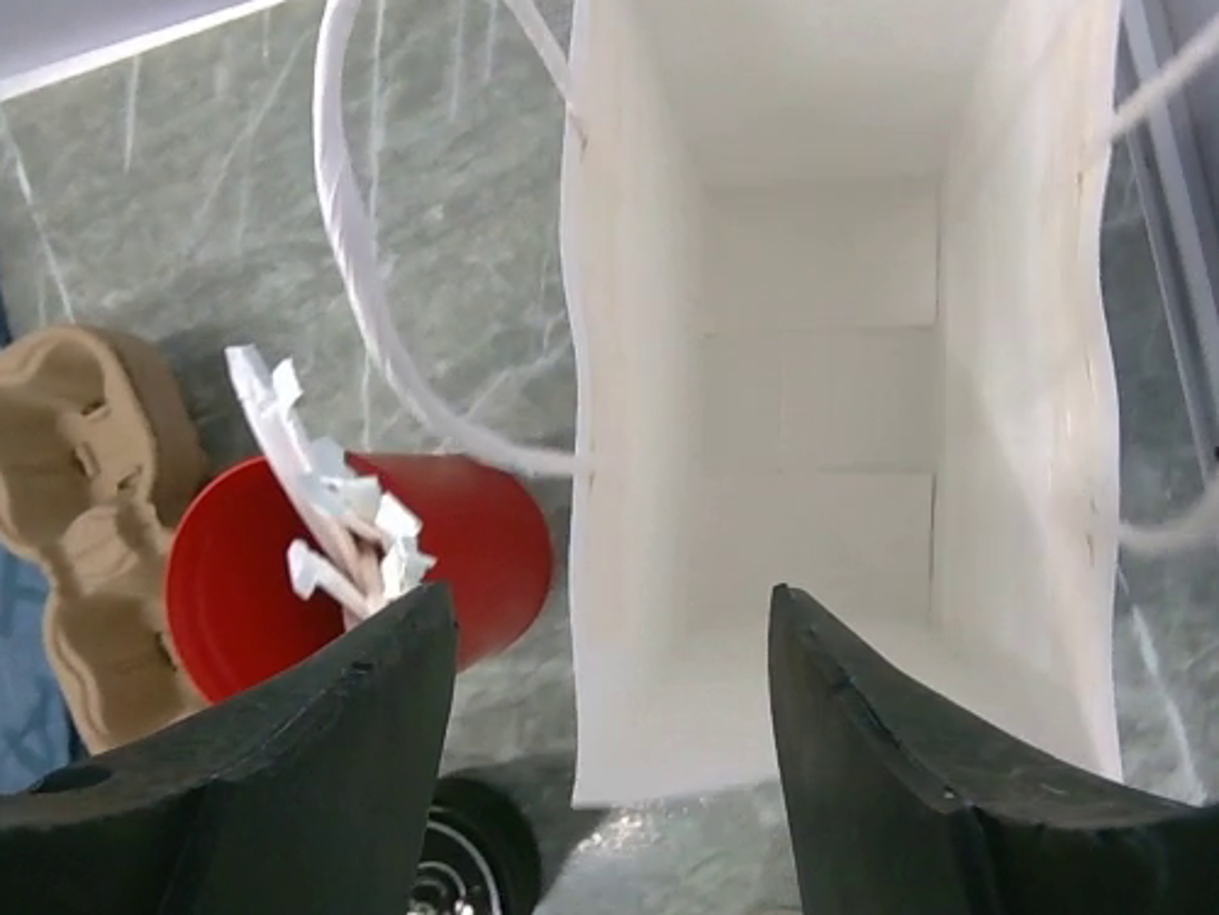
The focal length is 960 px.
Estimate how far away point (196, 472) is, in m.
0.472
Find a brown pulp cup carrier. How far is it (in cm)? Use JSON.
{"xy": [81, 464], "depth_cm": 49.9}
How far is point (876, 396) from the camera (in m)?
0.452
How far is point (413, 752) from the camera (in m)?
0.123
